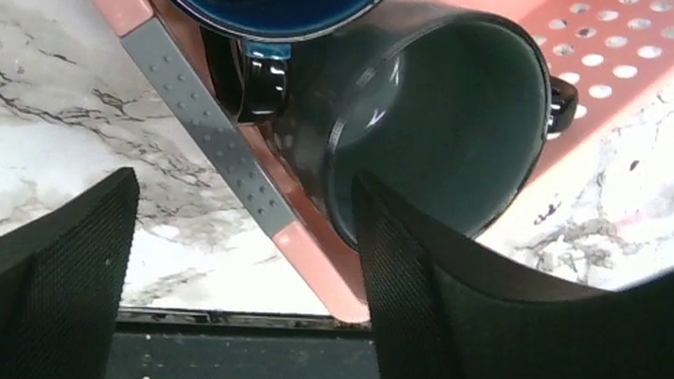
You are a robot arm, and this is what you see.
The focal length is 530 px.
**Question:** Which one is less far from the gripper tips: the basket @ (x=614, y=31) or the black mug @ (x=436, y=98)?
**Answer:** black mug

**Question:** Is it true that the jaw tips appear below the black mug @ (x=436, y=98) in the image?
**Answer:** yes

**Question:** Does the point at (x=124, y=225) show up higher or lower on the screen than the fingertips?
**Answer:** lower

